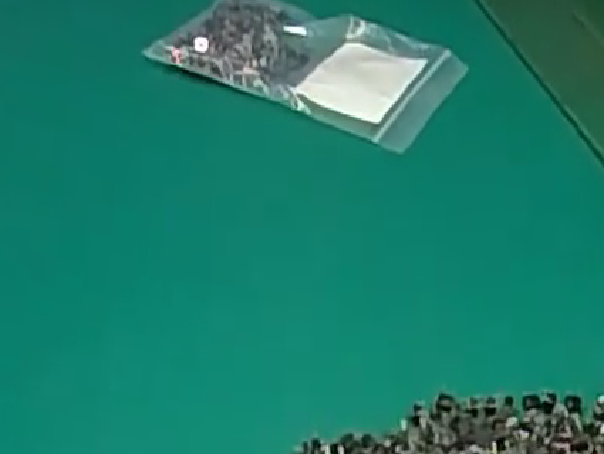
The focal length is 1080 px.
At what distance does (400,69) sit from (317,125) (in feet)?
0.214

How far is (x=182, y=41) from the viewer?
1.918ft

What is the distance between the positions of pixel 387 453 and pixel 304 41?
0.964 feet

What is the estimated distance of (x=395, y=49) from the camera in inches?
23.48

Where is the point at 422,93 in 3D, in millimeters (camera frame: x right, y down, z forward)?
(65, -71, 573)

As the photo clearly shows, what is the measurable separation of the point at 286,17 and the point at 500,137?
0.157 meters

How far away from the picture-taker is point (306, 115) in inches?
21.47

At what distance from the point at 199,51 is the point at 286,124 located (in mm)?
66

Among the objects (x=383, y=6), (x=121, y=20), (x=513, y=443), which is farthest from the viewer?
(x=121, y=20)

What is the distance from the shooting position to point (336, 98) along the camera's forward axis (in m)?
0.548

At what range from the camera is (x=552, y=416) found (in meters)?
0.387

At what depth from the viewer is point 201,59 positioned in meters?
0.575

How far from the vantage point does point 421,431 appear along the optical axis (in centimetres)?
38.0

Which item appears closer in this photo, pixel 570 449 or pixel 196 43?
pixel 570 449

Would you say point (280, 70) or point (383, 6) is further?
point (383, 6)

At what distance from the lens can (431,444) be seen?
0.372 meters

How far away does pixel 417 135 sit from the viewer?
54.4cm

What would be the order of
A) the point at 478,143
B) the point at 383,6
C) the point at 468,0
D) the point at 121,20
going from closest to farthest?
the point at 478,143, the point at 468,0, the point at 383,6, the point at 121,20

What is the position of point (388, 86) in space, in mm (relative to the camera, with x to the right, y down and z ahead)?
(46, -74, 564)

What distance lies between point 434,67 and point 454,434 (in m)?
0.261

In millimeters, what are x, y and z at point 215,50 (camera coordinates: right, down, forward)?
(-47, -96, 589)

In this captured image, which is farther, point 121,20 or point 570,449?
point 121,20

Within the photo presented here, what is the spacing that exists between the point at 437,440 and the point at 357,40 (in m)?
0.299
